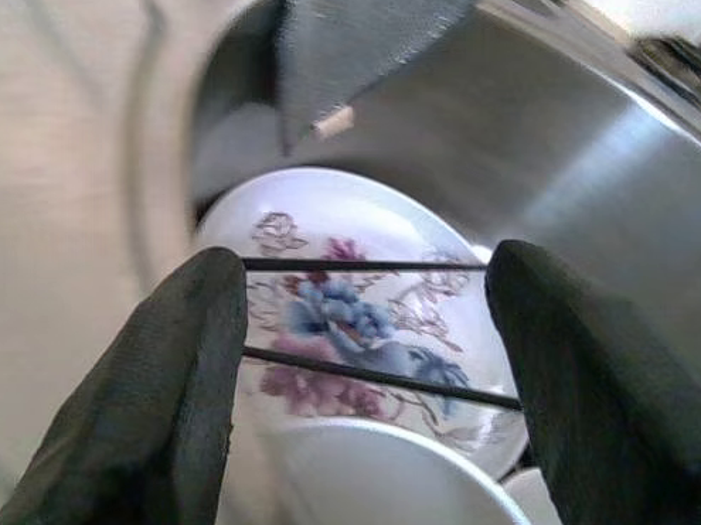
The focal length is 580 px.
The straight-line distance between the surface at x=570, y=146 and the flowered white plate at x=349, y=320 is 7.0 in.
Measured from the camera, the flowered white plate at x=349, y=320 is 13.8 in away.
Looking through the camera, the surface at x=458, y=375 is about 14.0 in away.
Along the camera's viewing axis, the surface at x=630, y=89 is 13.7 in out.
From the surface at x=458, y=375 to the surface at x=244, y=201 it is 6.6 in.
